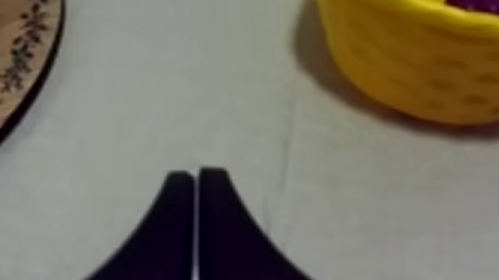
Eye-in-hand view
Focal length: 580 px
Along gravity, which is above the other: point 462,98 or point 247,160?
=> Point 462,98
